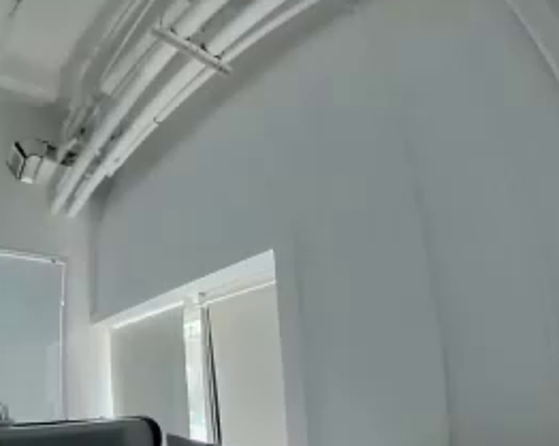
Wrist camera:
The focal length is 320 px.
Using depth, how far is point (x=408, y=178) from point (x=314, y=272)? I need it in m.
About 0.45 m
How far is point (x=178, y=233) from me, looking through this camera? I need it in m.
About 1.84 m
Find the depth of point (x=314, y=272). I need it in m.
About 1.16 m
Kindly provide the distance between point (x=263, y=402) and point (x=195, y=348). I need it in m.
About 0.59 m
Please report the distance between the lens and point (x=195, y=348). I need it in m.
About 1.72 m
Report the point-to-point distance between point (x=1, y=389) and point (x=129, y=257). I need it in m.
About 1.54 m
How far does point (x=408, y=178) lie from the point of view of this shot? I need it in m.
About 1.04 m
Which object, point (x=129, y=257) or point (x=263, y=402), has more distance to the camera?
Point (x=129, y=257)
